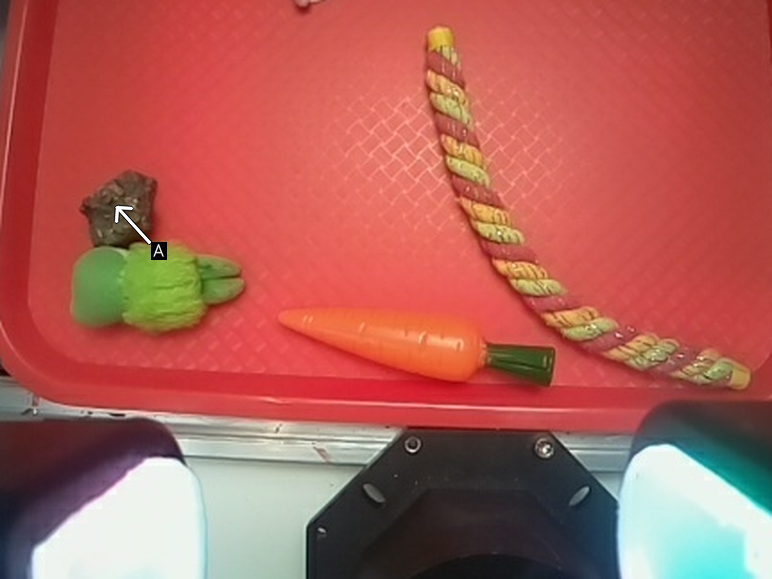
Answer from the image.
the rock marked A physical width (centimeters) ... 3.3
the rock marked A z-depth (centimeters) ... 27.5
